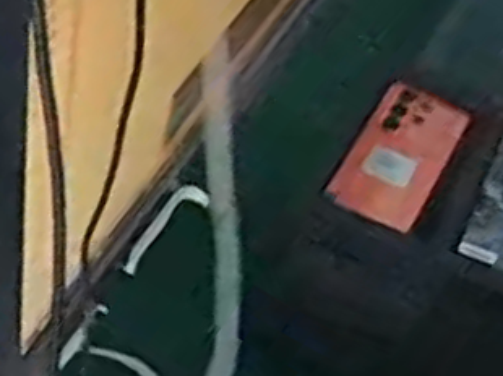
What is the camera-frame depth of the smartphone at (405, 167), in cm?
85.1
